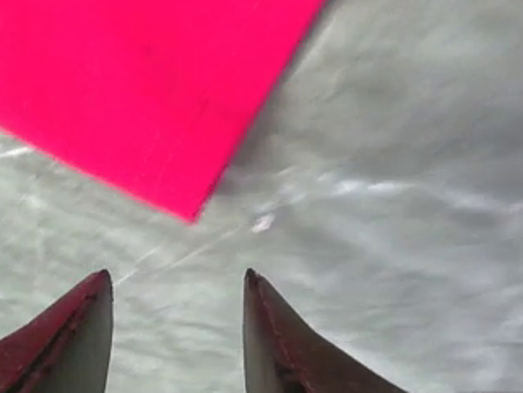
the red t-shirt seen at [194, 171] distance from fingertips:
64 millimeters
